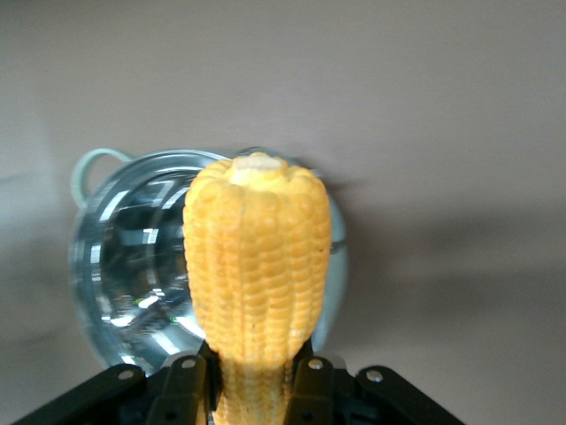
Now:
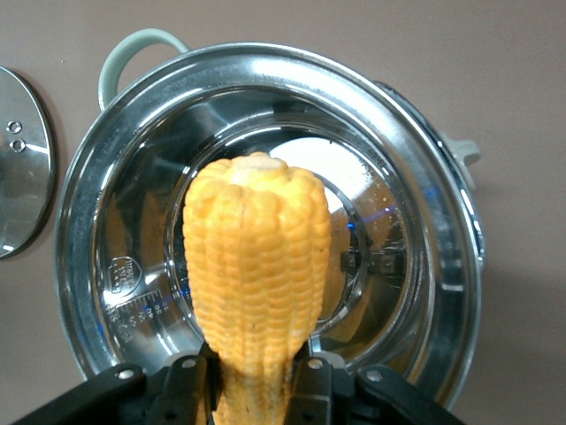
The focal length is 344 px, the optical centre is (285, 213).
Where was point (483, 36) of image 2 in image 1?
[326, 79]
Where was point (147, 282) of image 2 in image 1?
[142, 310]
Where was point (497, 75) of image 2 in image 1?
[343, 104]
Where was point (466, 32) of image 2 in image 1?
[315, 79]
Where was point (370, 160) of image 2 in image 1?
hidden
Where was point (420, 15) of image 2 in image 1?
[282, 73]
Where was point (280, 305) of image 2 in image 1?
moved
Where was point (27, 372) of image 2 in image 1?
hidden
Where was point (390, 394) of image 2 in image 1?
on the gripper
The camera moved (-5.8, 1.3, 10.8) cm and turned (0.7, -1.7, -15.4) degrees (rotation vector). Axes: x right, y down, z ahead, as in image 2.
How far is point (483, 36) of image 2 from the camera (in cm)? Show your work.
Same point in image 1: (326, 79)
Lens distortion: small
With the camera's turn undone = (326, 79) rotated by (-0.7, 1.7, 15.4) degrees = (370, 100)
Parallax in x = 370 - 483 = -113 px
Pixels from centre = 370 - 285 = 85 px
Depth = (focal length * move right - pixels from centre * move ahead) / parallax = (344 * (-5.8) - 85 * 10.8) / (-113) = (-1995.2 - 918) / (-113) = -2913.2 / (-113) = 25.8 cm
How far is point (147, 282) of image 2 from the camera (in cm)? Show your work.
Same point in image 1: (142, 310)
Lens distortion: small
With the camera's turn undone = (142, 310) rotated by (-0.7, 1.7, 15.4) degrees = (132, 273)
Parallax in x = 132 - 147 = -15 px
Pixels from centre = 132 - 285 = -153 px
Depth = (focal length * move right - pixels from centre * move ahead) / parallax = (344 * (-5.8) - (-153) * 10.8) / (-15) = (-1995.2 - (-1652.4)) / (-15) = -342.8 / (-15) = 22.9 cm
